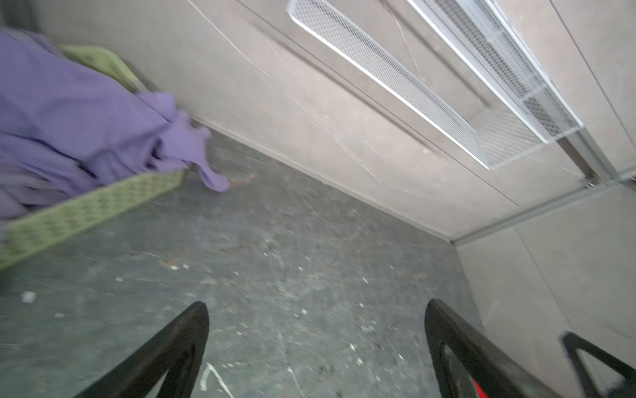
Which side edge of the image is the cloth located at (84, 134) not close to, right or left? right
Which half of the photo would a careless crop have to discard to lose the part of the cloth located at (84, 134), right or left? left
To put the pale green perforated basket located at (93, 205) dead centre, is aiming the camera a bit more to the right the correct fix? no
